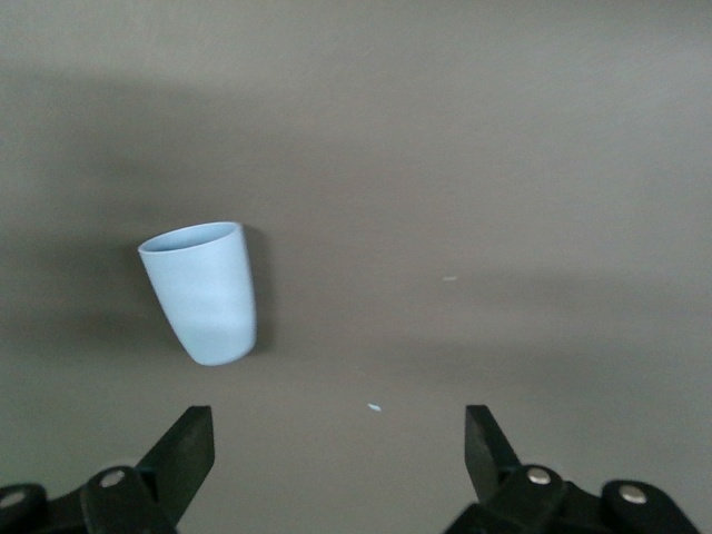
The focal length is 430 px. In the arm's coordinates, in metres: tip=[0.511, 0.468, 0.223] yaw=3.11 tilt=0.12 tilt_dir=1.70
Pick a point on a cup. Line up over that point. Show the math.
Cup: at (206, 292)
Spot straight below the gripper: (339, 274)
Offset right in the picture ≈ -0.105 m
Offset up in the picture ≈ 0.000 m
Picture right, in the arm's axes = (cos(yaw), sin(yaw)) = (cos(3.11), sin(3.11)) = (-1.000, 0.032)
Picture up, in the arm's axes = (-sin(yaw), cos(yaw)) = (-0.032, -1.000)
Move = offset right × picture right + offset up × picture up = -0.105 × (-1.000, 0.032) + 0.000 × (-0.032, -1.000) = (0.105, -0.003) m
Goal = tip + move = (0.511, 0.468) + (0.105, -0.003) = (0.616, 0.465) m
Distance to move = √(0.105² + (-0.003)²) = 0.105 m
Already lined up (within 0.02 m)? 0.105 ≥ 0.02, so no
